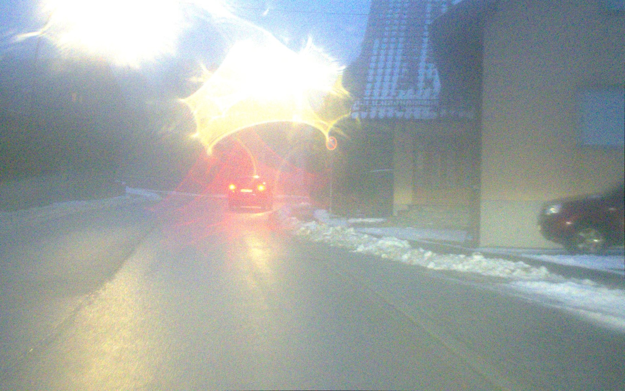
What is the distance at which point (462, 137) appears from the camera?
32.0 metres

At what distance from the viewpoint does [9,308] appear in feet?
42.3

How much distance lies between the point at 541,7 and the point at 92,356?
52.8 ft

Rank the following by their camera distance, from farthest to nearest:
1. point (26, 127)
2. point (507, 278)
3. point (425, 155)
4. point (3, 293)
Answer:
1. point (26, 127)
2. point (425, 155)
3. point (507, 278)
4. point (3, 293)

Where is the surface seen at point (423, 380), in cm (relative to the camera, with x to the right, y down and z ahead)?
(88, 145, 868)

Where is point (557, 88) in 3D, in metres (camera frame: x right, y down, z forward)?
(5.10, -2.11, 23.04)

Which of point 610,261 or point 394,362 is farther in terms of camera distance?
point 610,261

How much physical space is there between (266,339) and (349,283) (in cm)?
546

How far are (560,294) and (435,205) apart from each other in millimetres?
17069

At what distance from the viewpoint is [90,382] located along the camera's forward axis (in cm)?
842

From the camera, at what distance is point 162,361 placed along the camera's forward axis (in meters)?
9.36

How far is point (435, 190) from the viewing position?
32020 mm

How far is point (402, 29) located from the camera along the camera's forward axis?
33974 mm

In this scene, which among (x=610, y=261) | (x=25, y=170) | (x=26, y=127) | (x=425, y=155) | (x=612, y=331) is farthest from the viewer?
(x=26, y=127)

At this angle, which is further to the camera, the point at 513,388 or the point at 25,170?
the point at 25,170

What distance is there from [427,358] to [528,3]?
49.3 ft

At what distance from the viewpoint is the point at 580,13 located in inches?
907

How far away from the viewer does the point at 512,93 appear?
76.0ft

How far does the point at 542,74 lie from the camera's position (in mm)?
23077

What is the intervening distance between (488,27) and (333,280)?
967cm

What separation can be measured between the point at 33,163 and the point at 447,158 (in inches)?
537

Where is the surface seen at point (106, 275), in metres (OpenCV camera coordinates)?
(-3.18, 1.30, 17.41)

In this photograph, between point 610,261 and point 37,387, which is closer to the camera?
point 37,387
